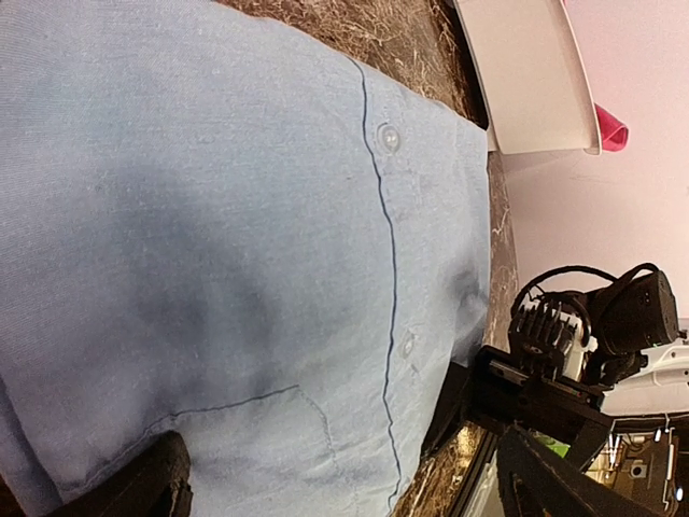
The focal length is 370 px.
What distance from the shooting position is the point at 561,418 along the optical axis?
19.4 centimetres

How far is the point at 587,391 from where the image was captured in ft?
0.64

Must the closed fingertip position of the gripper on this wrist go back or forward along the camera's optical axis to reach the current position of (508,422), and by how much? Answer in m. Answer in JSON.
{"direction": "forward", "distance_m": 0.141}

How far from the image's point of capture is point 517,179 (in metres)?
0.69

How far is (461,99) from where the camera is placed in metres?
0.42

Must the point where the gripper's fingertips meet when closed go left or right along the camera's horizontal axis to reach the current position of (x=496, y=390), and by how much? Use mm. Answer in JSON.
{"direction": "right", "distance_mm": 117}

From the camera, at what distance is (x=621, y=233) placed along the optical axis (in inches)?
22.90

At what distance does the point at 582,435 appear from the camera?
172 mm

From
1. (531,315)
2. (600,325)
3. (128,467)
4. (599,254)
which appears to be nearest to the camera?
(128,467)

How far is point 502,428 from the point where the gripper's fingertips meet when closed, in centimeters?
20.4

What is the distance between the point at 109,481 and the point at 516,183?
78.4cm

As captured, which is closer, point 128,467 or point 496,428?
point 128,467

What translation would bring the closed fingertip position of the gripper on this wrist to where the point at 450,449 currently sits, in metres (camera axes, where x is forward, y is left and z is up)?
(0.196, -0.100, -0.115)

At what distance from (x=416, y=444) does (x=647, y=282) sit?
20.1 centimetres

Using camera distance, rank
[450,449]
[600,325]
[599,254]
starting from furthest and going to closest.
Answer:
[599,254] → [450,449] → [600,325]

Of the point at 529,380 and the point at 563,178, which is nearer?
the point at 529,380

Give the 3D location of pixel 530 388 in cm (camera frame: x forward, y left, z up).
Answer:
(21.3, -13.0, -8.6)

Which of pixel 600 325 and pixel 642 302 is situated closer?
pixel 642 302

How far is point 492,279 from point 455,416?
0.25 m

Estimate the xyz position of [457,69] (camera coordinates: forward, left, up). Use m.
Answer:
(0.429, -0.162, 0.253)

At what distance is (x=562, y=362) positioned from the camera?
0.17 m

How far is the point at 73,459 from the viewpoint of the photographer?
0.222 feet

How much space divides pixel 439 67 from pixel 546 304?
30.4 centimetres

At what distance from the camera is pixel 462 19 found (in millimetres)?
432

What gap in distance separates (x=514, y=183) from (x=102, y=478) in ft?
2.57

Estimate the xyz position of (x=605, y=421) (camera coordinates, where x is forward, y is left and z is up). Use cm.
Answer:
(17.0, -16.7, -10.0)

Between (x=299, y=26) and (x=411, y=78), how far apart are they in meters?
0.15
